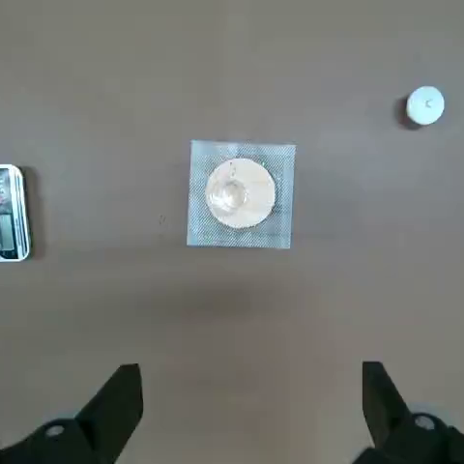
Measured left/right from the fingertips, the pale round disc @ x=241, y=193 sits 3.4 cm left.
Along the gripper's pointing direction, the pale round disc @ x=241, y=193 lies ahead of the fingertips by 29.8 cm.
For the arm to point straight at the pale round disc @ x=241, y=193, its up/down shift in the gripper's own frame is 6.8 cm up.
